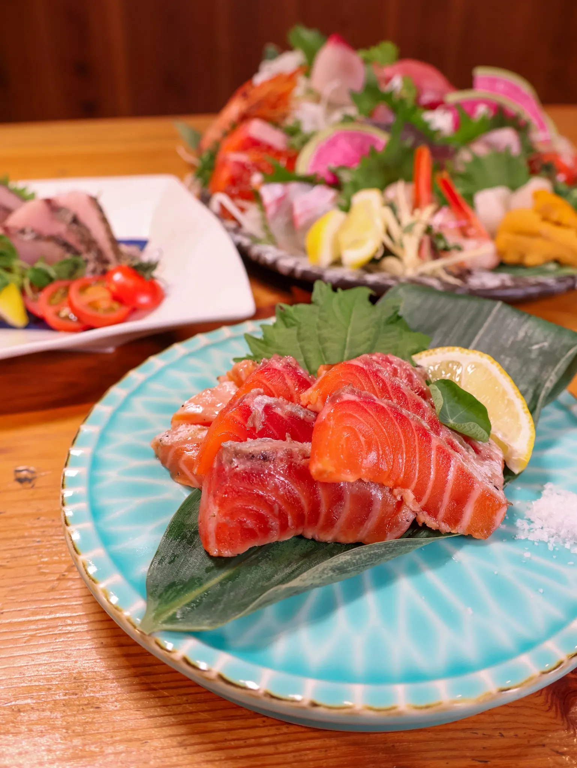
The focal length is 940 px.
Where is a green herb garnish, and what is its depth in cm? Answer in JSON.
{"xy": [337, 329], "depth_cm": 38.8}
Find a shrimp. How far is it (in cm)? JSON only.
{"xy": [253, 105], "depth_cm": 66.8}
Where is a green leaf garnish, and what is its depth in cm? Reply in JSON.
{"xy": [250, 573], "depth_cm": 29.7}
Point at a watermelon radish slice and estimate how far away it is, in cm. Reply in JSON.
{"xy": [339, 148], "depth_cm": 57.7}
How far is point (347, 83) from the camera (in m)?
0.653
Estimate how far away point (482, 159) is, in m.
0.581
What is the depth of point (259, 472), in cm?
29.9
